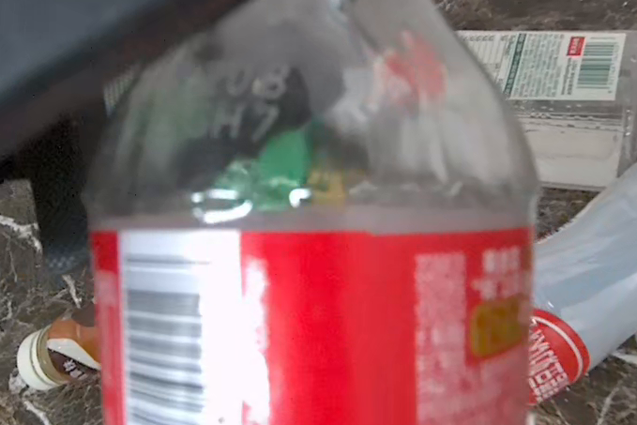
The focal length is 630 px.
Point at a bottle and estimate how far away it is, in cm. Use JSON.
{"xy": [317, 189], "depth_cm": 6.1}
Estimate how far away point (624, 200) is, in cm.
25.5
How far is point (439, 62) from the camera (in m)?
0.074
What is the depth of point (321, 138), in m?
0.063
